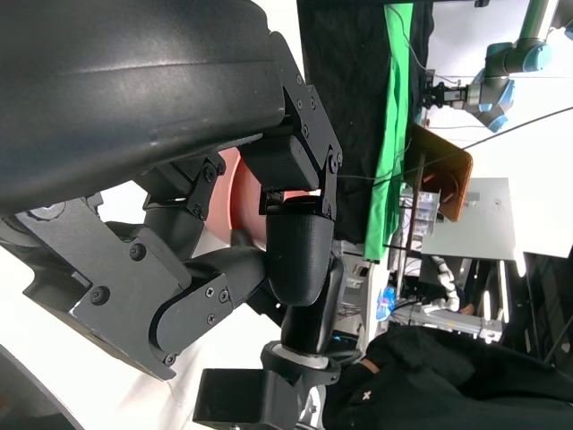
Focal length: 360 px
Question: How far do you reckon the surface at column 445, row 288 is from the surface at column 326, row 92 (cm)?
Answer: ~228 centimetres

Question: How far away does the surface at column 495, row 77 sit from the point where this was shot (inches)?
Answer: ~55 inches

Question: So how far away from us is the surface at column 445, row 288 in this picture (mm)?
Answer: ~2730 millimetres

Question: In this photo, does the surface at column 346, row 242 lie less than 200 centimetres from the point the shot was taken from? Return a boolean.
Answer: true

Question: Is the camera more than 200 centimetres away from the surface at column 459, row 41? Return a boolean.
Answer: false

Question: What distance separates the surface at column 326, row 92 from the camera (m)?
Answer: ~0.94 metres

